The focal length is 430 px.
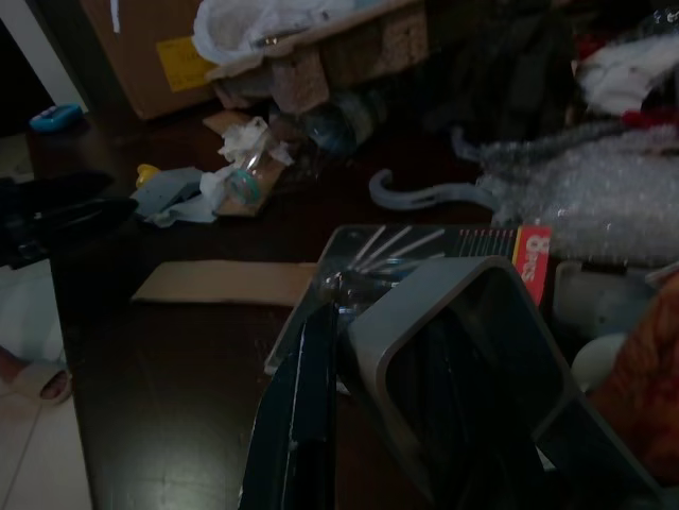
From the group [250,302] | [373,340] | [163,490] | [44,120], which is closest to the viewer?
[373,340]

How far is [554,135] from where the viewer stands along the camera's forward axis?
26.4 centimetres

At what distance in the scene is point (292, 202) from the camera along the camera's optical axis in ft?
1.162

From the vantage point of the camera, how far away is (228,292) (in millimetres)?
283

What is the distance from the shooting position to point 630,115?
240 mm

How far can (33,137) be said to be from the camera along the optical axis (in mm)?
647

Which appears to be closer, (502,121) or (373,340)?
(373,340)

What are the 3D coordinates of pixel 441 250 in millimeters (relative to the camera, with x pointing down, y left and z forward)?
(2, -57, 239)

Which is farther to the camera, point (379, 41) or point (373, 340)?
point (379, 41)

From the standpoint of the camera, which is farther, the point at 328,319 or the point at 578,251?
the point at 578,251

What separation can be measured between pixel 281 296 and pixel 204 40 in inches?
12.18

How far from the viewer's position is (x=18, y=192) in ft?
0.973

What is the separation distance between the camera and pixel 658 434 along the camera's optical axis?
132 mm

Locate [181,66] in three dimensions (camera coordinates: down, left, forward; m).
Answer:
(-0.219, 0.191, 0.522)

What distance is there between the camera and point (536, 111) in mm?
286

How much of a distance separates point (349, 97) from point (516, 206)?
168mm

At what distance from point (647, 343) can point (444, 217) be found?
0.611 ft

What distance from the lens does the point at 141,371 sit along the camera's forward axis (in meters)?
0.243

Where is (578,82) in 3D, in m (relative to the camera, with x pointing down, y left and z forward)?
(-0.111, -0.162, 0.289)

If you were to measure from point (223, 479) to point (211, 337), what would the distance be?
3.38 inches

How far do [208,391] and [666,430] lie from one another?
0.632 feet

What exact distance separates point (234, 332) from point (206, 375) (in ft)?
0.101

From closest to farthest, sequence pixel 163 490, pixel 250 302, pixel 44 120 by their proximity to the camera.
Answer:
1. pixel 163 490
2. pixel 250 302
3. pixel 44 120
